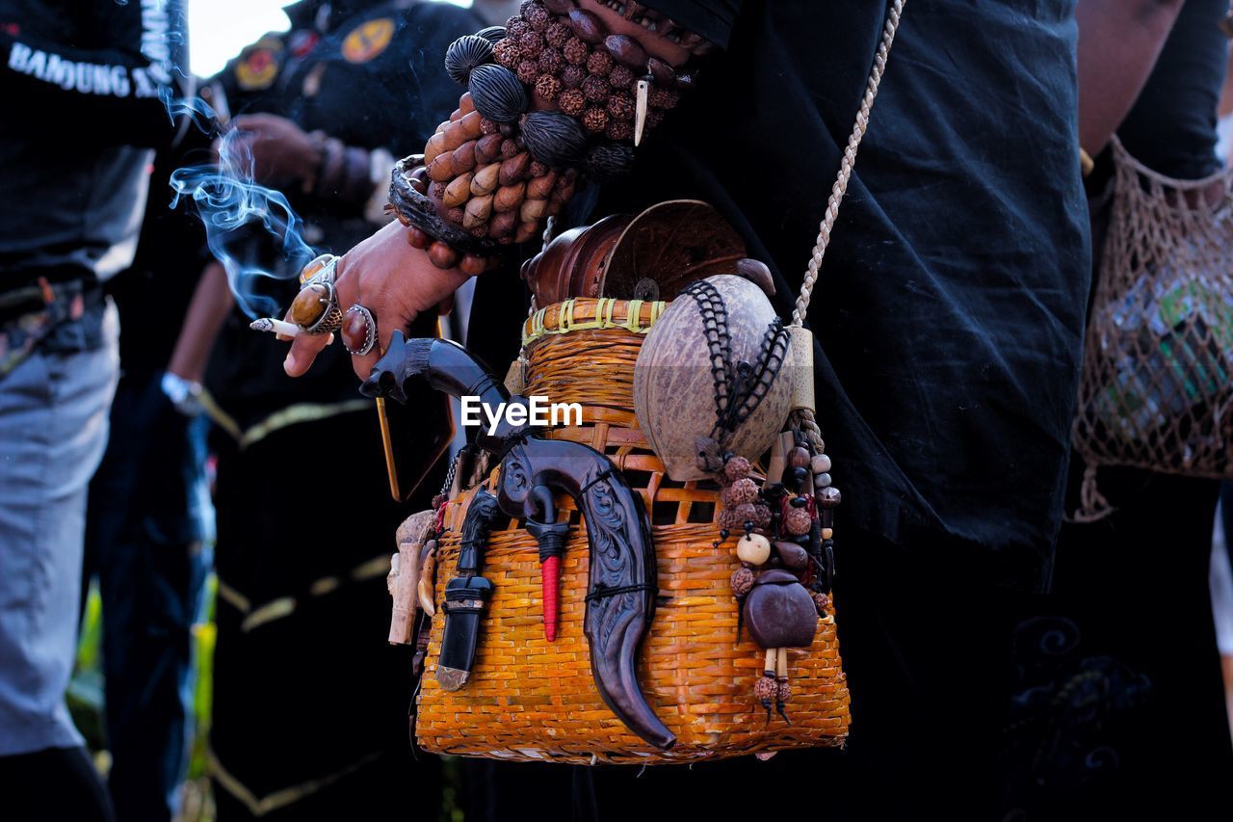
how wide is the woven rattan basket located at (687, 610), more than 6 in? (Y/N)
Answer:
Y
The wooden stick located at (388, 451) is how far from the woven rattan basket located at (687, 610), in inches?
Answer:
roughly 11.4 in
